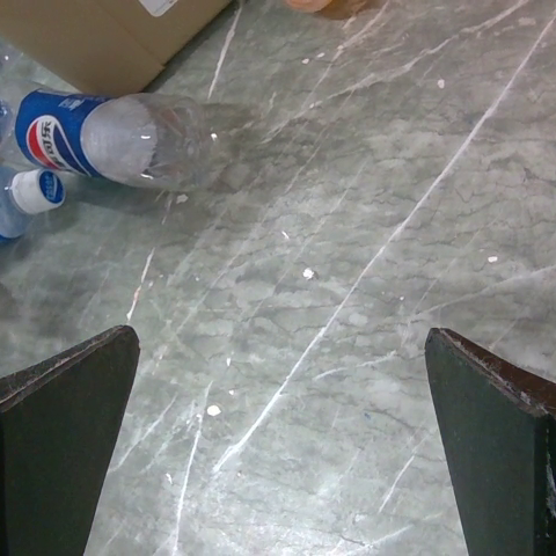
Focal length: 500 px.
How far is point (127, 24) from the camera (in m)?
0.328
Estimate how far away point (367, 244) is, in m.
0.276
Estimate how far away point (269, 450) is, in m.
0.267
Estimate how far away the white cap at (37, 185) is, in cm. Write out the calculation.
Physical size ≈ 3.0 cm
Edge pixels: (36, 170), (39, 212)
Size in the image = √((39 - 36)² + (212 - 170)²) = 42 px
Depth = focal length × physical size / size in the image = 500 × 3.0 / 42 = 35.7 cm
